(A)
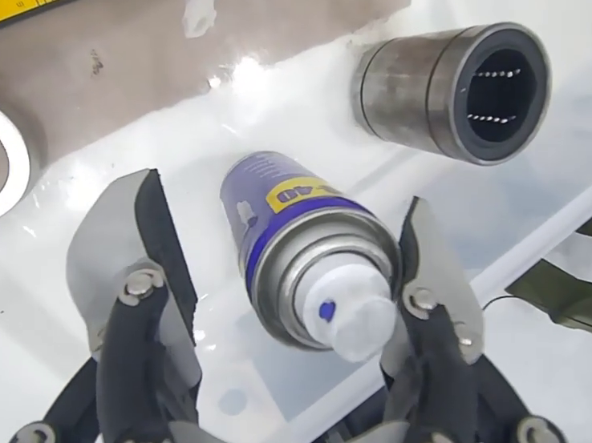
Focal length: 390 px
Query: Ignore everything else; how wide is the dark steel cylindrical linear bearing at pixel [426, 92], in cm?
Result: 4.9 cm or so.
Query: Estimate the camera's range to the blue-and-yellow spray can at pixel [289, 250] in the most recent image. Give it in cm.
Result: It's roughly 10.1 cm from the lens.
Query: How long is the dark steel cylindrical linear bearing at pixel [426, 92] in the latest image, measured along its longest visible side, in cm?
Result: Estimated 8.4 cm.
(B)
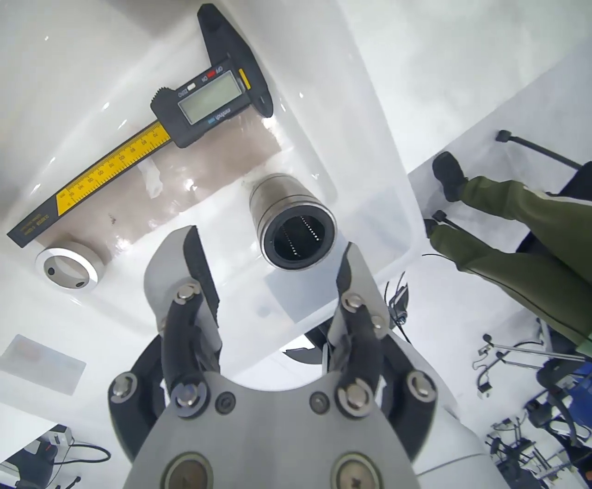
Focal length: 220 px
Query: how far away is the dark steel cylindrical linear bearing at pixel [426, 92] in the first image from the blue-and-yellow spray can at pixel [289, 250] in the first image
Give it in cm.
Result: Close to 8.2 cm.
